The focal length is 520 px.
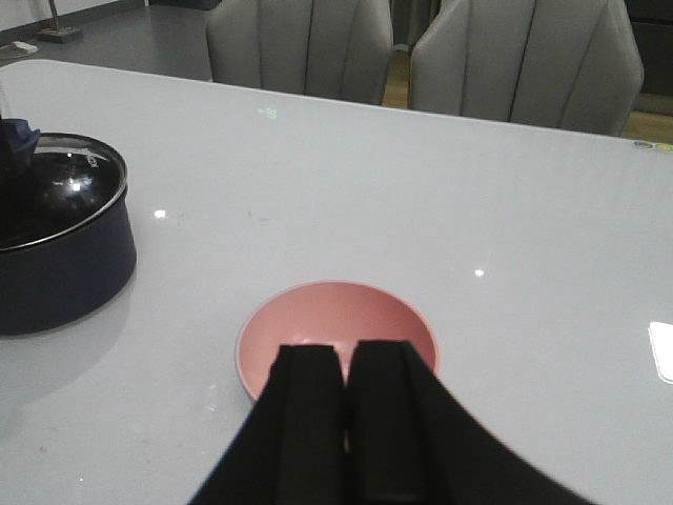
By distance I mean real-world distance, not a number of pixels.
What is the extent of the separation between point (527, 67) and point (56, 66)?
0.987m

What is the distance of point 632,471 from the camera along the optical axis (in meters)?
0.342

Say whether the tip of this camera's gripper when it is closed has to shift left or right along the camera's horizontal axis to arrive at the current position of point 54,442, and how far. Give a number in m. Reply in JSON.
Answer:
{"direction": "left", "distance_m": 0.189}

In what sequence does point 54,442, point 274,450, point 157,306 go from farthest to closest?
point 157,306 > point 54,442 > point 274,450

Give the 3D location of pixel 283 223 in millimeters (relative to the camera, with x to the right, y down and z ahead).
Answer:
(-56, -19, 576)

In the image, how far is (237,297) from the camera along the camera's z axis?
1.544ft

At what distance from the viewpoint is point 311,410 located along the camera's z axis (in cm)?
8.6

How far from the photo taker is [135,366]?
402 millimetres

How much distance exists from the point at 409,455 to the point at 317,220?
50.9 centimetres

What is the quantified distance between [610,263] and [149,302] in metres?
0.451

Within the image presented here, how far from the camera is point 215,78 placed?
1.353 m

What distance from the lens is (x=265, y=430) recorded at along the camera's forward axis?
8.2cm

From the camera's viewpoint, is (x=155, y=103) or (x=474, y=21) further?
(x=474, y=21)

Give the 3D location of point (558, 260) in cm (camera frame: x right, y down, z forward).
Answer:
(23.1, 2.0, 53.3)

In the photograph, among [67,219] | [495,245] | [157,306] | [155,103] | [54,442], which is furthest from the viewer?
[155,103]

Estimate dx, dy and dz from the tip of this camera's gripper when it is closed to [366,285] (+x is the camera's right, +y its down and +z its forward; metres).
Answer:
(0.022, 0.003, 0.281)

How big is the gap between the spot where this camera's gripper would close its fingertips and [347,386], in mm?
18

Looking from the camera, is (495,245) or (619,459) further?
(495,245)

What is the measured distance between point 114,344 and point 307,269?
18.3cm

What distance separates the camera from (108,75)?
973 millimetres

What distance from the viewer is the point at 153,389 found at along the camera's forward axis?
0.385 meters

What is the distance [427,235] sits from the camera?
1.853 ft

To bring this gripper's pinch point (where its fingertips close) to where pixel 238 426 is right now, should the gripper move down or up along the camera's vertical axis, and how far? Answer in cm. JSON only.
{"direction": "down", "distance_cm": 9.7}

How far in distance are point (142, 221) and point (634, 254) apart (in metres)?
0.524

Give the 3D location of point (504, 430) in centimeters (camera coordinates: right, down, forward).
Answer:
(11.9, 13.3, 36.5)

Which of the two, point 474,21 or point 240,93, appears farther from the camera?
point 474,21

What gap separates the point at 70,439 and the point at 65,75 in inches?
32.29
